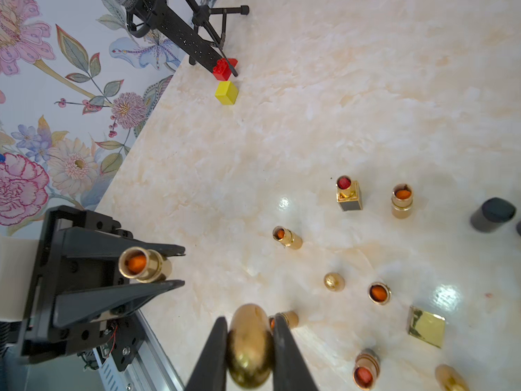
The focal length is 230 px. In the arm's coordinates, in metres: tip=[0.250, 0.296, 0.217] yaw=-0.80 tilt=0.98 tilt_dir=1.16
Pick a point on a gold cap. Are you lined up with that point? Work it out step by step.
Gold cap: pixel (334, 282)
Where the gripper would land, going straight down: (251, 332)
Error right in the image ≈ 0.004 m
Error up in the image ≈ 0.033 m
Image right, in the arm's axes = (cos(yaw), sin(yaw)) = (cos(-0.80), sin(-0.80)) = (0.697, -0.717)
Image up, in the arm's axes = (-sin(yaw), cos(yaw)) = (0.717, 0.697)
Move = error right × image right + error up × image up = 0.004 × (0.697, -0.717) + 0.033 × (0.717, 0.697) = (0.026, 0.020) m
Target = tip + move = (0.250, 0.296) + (0.026, 0.020) = (0.276, 0.316) m
Distance to move = √(0.026² + 0.020²) = 0.033 m
Lined up (within 0.02 m)? 0.033 ≥ 0.02, so no
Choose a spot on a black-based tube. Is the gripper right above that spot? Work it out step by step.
Black-based tube: pixel (496, 211)
Where the gripper would land, going straight down: (251, 332)
Error right in the image ≈ 0.139 m
Error up in the image ≈ 0.077 m
Image right, in the arm's axes = (cos(yaw), sin(yaw)) = (cos(-0.80), sin(-0.80)) = (0.697, -0.717)
Image up, in the arm's axes = (-sin(yaw), cos(yaw)) = (0.717, 0.697)
Move = error right × image right + error up × image up = 0.139 × (0.697, -0.717) + 0.077 × (0.717, 0.697) = (0.152, -0.046) m
Target = tip + move = (0.250, 0.296) + (0.152, -0.046) = (0.402, 0.250) m
Distance to move = √(0.152² + (-0.046)²) = 0.159 m
Lined up (within 0.02 m)? 0.159 ≥ 0.02, so no
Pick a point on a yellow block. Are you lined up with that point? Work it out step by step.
Yellow block: pixel (228, 91)
Where the gripper would land, going straight down: (251, 332)
Error right in the image ≈ -0.145 m
Error up in the image ≈ 0.357 m
Image right, in the arm's axes = (cos(yaw), sin(yaw)) = (cos(-0.80), sin(-0.80)) = (0.697, -0.717)
Image up, in the arm's axes = (-sin(yaw), cos(yaw)) = (0.717, 0.697)
Move = error right × image right + error up × image up = -0.145 × (0.697, -0.717) + 0.357 × (0.717, 0.697) = (0.155, 0.353) m
Target = tip + move = (0.250, 0.296) + (0.155, 0.353) = (0.405, 0.649) m
Distance to move = √(0.155² + 0.353²) = 0.386 m
Lined up (within 0.02 m)? 0.386 ≥ 0.02, so no
